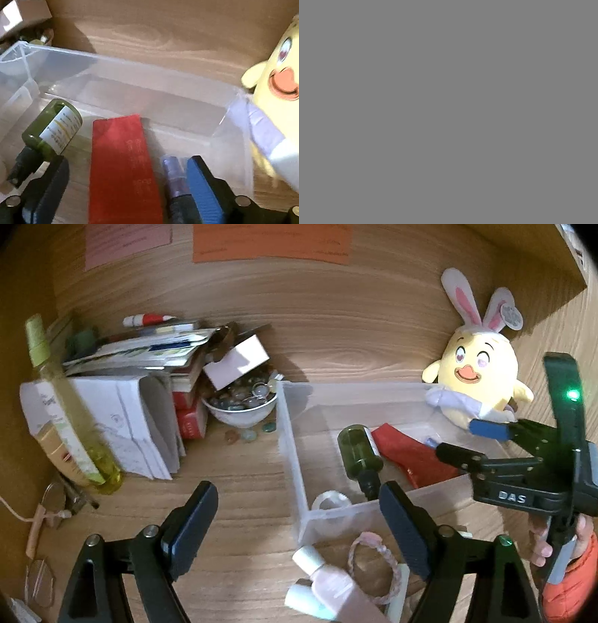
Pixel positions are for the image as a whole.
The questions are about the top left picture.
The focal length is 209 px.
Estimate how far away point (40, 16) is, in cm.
26.2
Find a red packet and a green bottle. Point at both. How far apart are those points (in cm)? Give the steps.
Red packet: pixel (125, 177), depth ≈ 17.2 cm
Green bottle: pixel (52, 131), depth ≈ 18.0 cm
Difference in the image plane ≈ 7.6 cm
Depth difference = 18.0 - 17.2 = 0.8 cm
Total distance = sqrt(difference in the image plane^2 + depth difference^2) = sqrt(7.6^2 + 0.8^2) = 7.6 cm
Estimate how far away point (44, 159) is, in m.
0.176
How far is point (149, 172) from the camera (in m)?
0.174
